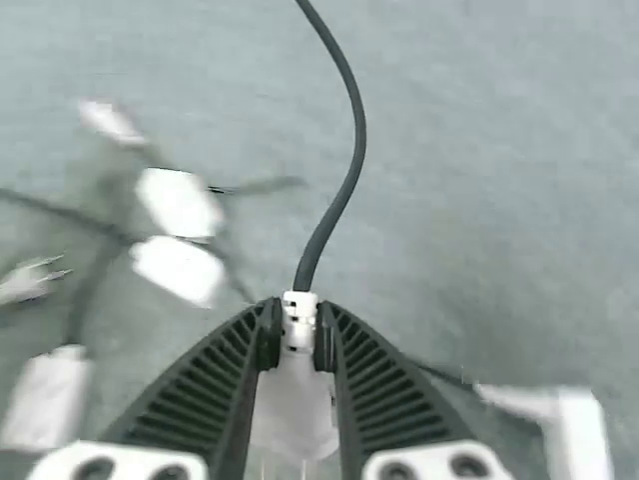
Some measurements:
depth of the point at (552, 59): 39 centimetres
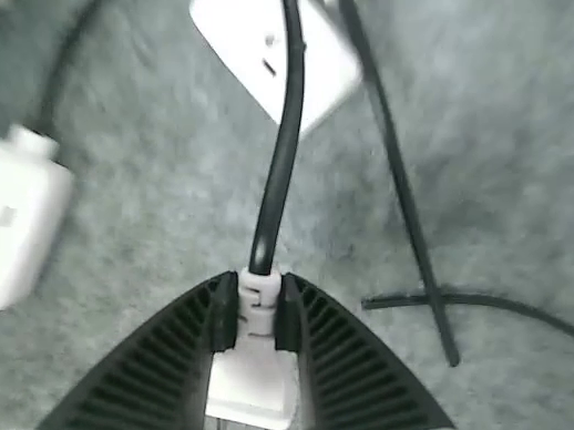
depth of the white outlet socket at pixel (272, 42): 15 centimetres
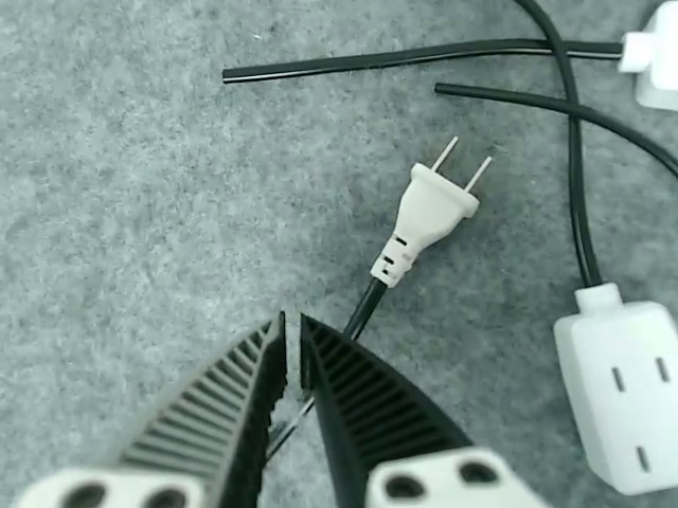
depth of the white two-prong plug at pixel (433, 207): 15 centimetres
